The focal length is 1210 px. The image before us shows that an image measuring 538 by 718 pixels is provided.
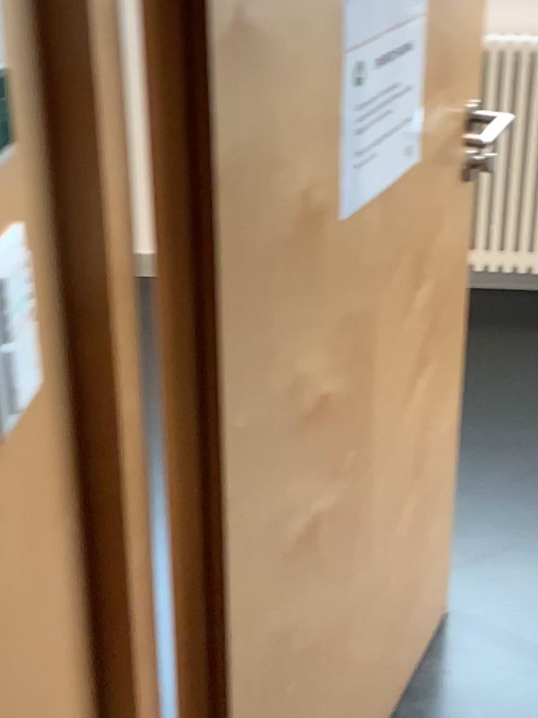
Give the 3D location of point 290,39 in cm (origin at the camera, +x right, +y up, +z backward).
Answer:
(2, 35, -130)

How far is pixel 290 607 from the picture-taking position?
1.64 metres

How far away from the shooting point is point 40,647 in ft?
3.50

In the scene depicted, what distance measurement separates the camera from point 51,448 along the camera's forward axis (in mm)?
1077

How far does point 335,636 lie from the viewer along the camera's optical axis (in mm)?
1840

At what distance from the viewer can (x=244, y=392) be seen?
4.55 ft

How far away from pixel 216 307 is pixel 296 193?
0.21 m

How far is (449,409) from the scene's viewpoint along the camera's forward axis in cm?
217

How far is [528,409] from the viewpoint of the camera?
3.19m

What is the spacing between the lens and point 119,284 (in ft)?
3.71

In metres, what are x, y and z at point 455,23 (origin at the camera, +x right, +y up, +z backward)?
(0.28, 0.50, -1.78)

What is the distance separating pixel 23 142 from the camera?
97cm

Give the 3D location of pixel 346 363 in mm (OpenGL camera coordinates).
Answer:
(107, -7, -1659)
